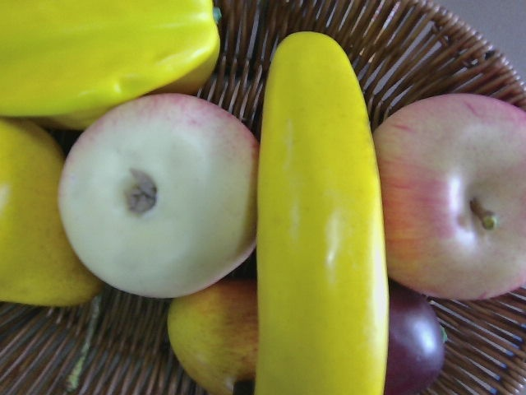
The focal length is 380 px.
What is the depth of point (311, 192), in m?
0.113
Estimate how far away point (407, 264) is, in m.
0.137
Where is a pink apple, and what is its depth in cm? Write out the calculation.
Location: (452, 150)
Endpoints: (449, 95), (449, 298)
Size in the image = 298 − 95 = 203 px
True size ≈ 7.7 cm
Distance from the camera = focal length × true size / size in the image = 380 × 7.7 / 203 = 14.4 cm
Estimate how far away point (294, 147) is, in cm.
12.0
